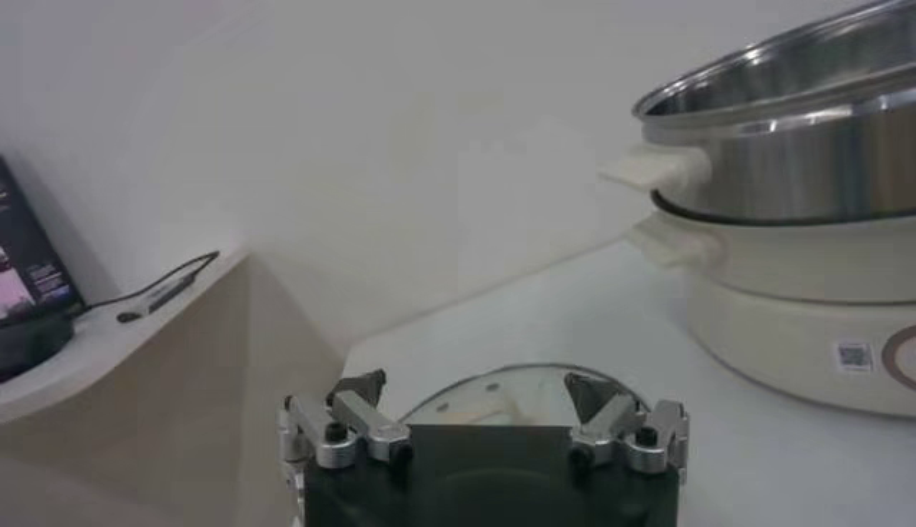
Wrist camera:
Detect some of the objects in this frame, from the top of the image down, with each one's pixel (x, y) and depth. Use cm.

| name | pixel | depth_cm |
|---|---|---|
| stainless steel pot | [810, 123] | 24.7 |
| white electric cooker | [779, 172] | 26.9 |
| black monitor | [35, 282] | 63.5 |
| glass lid | [528, 394] | 45.6 |

